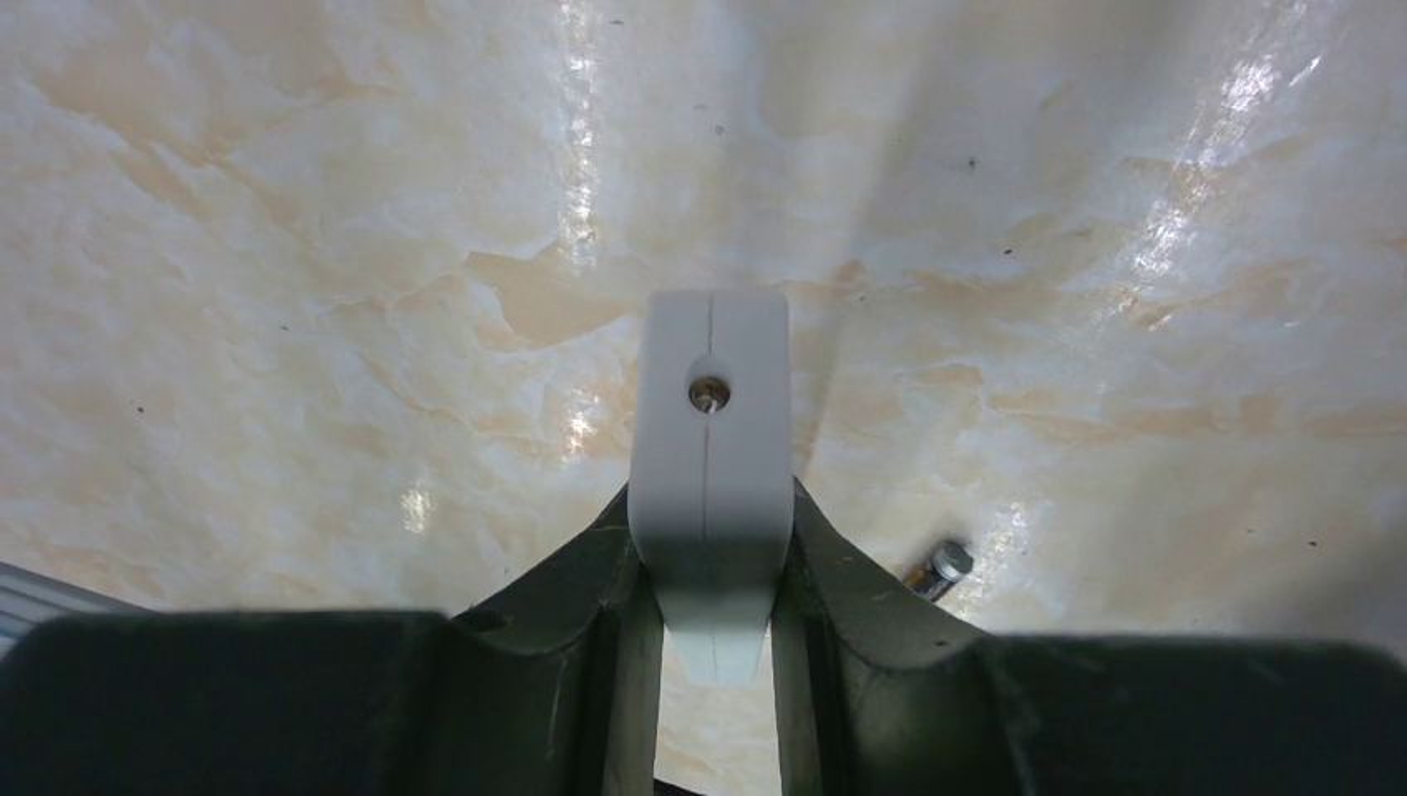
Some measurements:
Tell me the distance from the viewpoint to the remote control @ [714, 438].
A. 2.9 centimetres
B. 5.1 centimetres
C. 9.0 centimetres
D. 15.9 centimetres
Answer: C. 9.0 centimetres
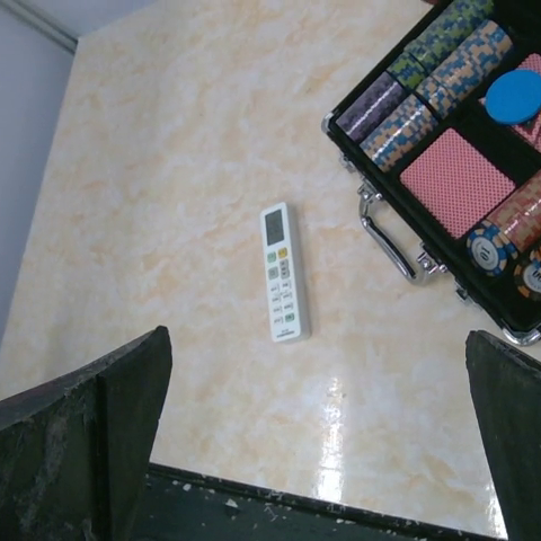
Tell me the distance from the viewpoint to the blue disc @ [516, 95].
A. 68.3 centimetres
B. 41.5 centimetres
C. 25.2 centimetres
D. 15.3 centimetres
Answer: B. 41.5 centimetres
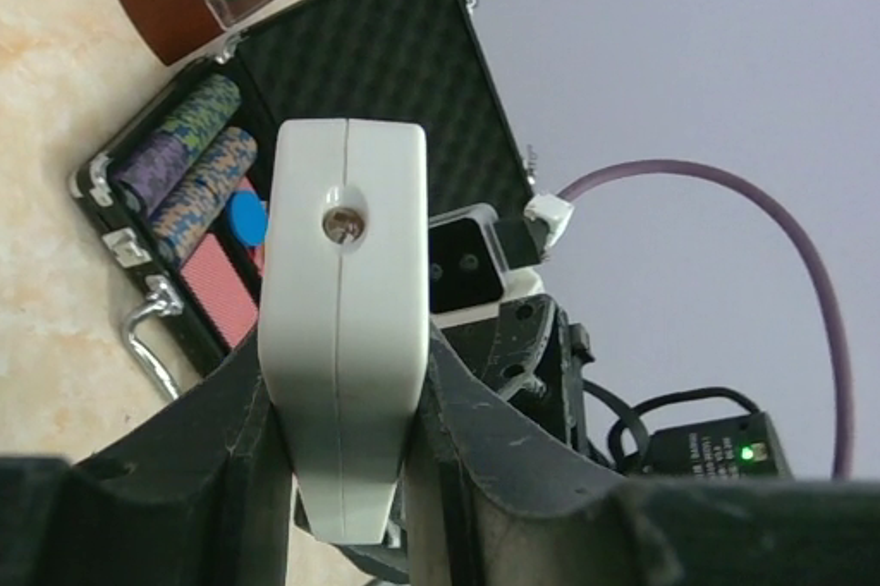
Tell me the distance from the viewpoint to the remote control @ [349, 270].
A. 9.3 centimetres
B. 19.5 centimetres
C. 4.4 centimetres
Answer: A. 9.3 centimetres
